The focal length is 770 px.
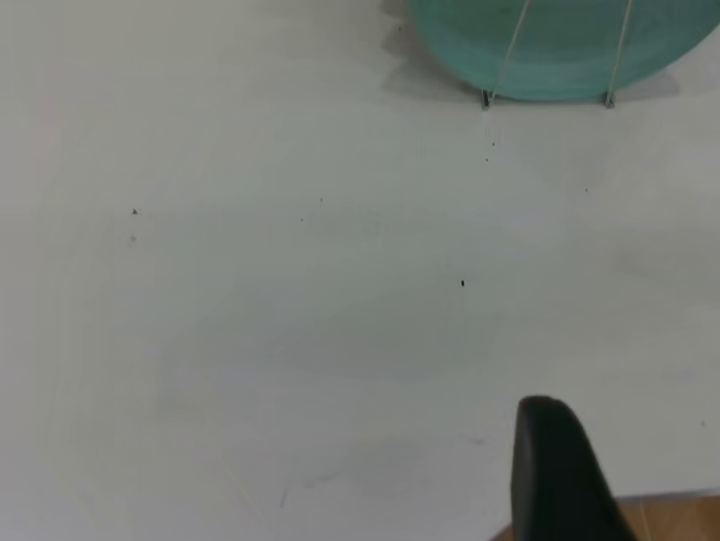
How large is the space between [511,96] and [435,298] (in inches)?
6.16

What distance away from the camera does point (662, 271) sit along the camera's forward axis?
46.9 cm

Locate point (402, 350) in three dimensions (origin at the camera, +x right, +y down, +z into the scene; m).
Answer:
(0.025, 0.047, 0.449)

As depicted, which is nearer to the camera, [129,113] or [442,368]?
[442,368]

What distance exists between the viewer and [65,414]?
1.431 ft

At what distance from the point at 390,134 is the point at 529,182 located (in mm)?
98

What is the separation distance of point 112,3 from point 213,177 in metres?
0.180

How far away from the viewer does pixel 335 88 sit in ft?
1.774

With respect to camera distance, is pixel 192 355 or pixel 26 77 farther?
pixel 26 77

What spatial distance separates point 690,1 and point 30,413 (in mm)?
457

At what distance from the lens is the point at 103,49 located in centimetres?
56.0

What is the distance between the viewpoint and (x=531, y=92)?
1.705 feet

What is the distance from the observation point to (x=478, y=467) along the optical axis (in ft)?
1.365

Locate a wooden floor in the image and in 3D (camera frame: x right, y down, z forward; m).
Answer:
(681, 532), at (0.167, 0.136, 0.401)

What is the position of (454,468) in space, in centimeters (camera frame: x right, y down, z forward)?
(5.1, 10.8, 41.6)

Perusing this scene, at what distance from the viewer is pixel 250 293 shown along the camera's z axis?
0.468m

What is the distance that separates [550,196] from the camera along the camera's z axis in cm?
49.5
